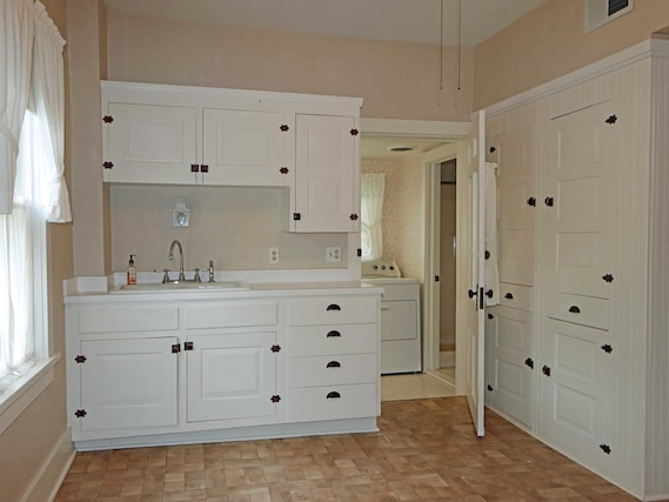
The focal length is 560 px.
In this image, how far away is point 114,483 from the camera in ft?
9.62

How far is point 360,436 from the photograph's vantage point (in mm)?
3685

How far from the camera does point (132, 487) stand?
9.49 ft

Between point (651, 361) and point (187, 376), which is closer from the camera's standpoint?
point (651, 361)

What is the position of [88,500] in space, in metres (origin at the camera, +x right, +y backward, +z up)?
(-1.22, -2.74, -1.23)

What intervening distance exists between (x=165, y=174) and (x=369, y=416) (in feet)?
6.80

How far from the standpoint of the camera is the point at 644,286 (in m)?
2.80

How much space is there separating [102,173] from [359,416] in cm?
226

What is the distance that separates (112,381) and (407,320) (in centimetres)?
302

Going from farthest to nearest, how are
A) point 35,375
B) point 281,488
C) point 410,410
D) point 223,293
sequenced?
point 410,410 → point 223,293 → point 281,488 → point 35,375

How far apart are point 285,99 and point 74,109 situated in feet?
4.31

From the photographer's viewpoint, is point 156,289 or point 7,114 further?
point 156,289

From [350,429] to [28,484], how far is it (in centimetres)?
198

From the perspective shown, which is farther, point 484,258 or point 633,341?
point 484,258

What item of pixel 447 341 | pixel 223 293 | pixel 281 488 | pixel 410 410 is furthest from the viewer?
pixel 447 341

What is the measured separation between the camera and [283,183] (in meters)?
3.75

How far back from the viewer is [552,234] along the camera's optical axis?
11.5ft

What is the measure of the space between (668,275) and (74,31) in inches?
141

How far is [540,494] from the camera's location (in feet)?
9.46

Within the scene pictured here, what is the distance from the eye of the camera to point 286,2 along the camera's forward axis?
3613 mm

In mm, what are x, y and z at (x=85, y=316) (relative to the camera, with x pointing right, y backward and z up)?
(-1453, -3231, -384)

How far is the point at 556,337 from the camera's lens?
3.46 meters

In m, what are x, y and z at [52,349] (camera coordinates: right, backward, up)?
(-1.46, -2.86, -0.51)
